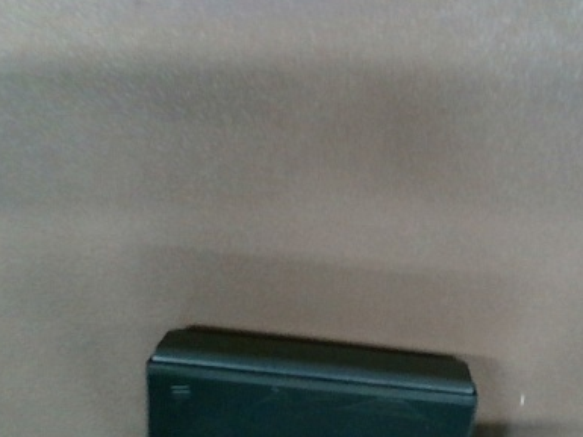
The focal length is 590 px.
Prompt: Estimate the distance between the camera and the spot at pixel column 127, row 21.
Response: roughly 12.4 cm

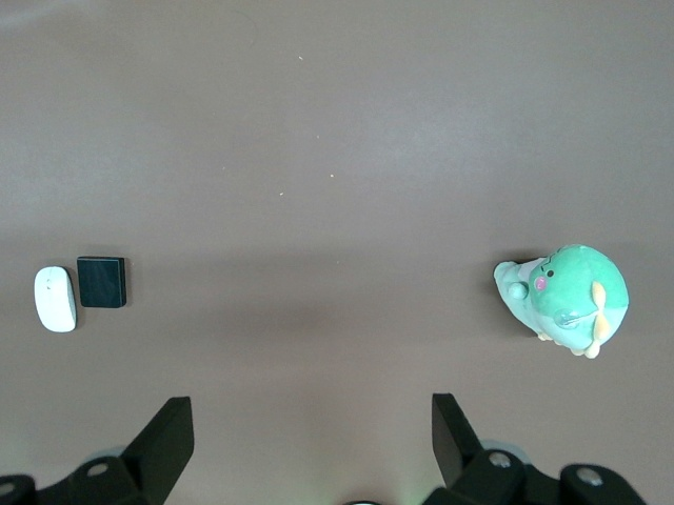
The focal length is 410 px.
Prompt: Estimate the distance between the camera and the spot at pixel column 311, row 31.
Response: roughly 58.8 cm

